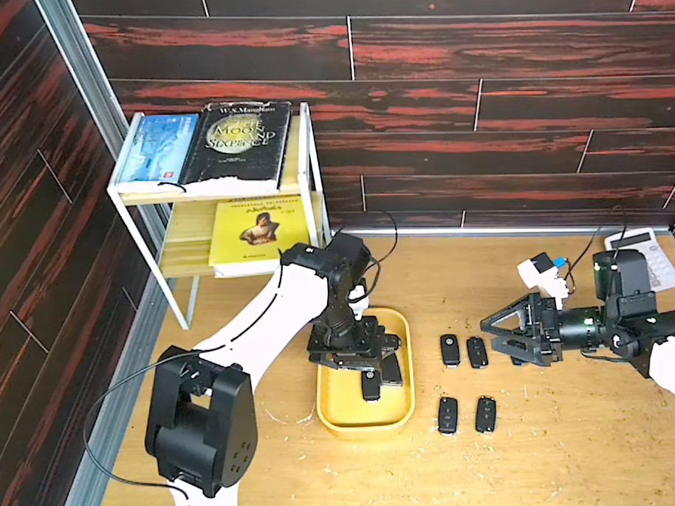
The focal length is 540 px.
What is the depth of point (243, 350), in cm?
53.7
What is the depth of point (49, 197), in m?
0.874
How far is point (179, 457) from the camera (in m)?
0.526
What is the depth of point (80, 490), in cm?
91.7
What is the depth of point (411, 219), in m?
1.250
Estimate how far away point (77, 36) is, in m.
0.883
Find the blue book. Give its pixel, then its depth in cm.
(156, 160), 85.6 cm
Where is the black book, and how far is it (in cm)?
(235, 151), 86.4 cm
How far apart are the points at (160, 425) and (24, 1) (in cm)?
71.1
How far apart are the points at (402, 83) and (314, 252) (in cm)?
43.6
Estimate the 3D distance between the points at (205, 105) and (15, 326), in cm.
46.1
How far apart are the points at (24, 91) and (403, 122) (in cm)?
60.7
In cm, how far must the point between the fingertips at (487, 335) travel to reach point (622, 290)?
19.6
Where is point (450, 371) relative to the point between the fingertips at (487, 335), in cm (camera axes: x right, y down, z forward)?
-3.1, 8.7, 23.7
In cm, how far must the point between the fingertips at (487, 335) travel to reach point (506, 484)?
27.4
